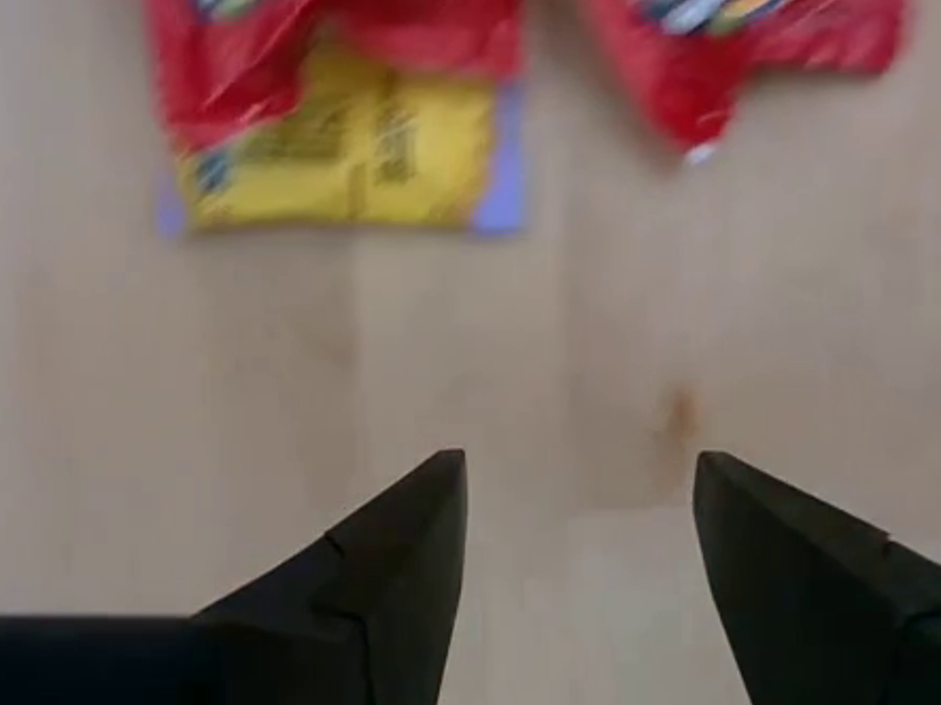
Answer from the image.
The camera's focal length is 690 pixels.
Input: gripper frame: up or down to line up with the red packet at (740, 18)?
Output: up
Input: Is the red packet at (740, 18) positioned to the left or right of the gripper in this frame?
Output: right
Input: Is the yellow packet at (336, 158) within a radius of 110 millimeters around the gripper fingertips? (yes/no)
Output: yes
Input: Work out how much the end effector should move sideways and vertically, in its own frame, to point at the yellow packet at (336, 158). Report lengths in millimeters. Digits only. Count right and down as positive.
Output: [-48, -43]
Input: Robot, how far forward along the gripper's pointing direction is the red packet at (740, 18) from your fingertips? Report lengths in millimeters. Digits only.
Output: 48
